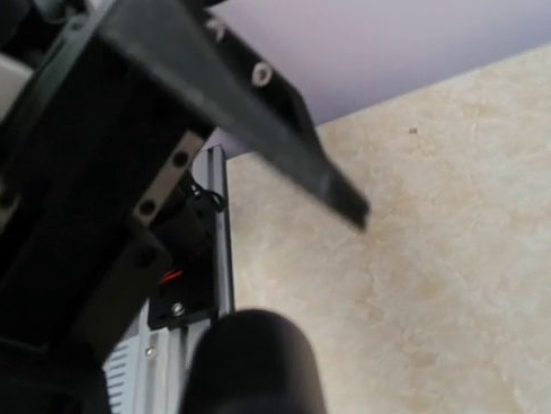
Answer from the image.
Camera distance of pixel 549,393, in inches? 13.6 inches
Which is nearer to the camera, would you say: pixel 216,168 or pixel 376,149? pixel 376,149
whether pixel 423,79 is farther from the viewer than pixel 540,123 yes
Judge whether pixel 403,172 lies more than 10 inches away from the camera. yes
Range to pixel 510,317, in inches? 15.9 inches
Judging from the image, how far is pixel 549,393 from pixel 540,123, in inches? 12.5 inches
